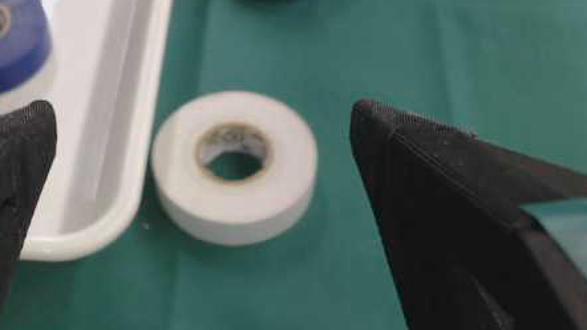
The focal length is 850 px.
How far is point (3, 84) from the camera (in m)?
0.44
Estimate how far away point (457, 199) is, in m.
0.11
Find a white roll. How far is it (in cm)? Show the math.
Position in the image: (250, 210)
Opposite edges: (153, 168), (316, 168)
Apparent size = 316 - 153 = 163 px
Physical size ~ 7.4 cm
Depth = focal length * physical size / apparent size = 850 * 7.4 / 163 = 38.6 cm
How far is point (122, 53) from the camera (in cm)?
46.1
